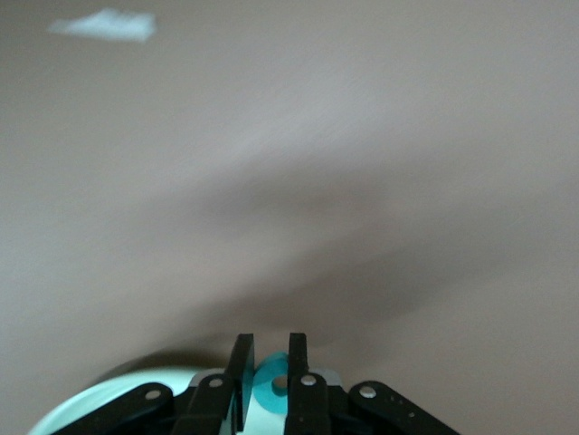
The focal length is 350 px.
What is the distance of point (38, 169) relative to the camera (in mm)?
197

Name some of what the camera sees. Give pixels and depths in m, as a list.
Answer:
- teal letter [268,387]: 0.144 m

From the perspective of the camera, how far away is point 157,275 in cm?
20.4

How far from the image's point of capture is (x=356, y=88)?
0.187 metres

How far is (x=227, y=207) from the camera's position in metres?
0.198

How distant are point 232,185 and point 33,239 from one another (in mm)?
122

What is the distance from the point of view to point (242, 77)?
187mm

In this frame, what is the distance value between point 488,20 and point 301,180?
0.128 meters

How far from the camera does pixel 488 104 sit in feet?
0.613

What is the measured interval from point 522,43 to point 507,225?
97mm

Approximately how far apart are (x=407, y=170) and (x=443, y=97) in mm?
43

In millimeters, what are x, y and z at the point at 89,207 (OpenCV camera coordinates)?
(-116, -8, 199)

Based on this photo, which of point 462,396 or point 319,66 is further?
point 462,396

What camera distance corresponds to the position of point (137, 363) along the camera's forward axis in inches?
8.33

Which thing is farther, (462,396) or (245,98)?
(462,396)

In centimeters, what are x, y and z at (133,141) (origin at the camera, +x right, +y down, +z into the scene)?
(-8.8, -4.4, 19.3)

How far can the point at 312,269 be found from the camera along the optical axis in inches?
7.95
